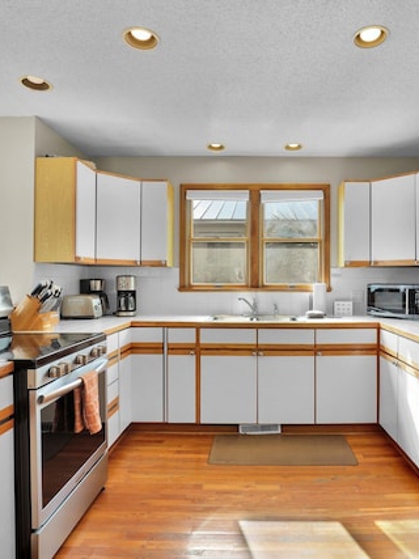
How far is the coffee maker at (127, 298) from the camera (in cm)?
346.1
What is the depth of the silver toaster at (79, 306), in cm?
319.5
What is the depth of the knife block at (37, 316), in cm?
242.2
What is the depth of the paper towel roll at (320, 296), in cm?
352.5
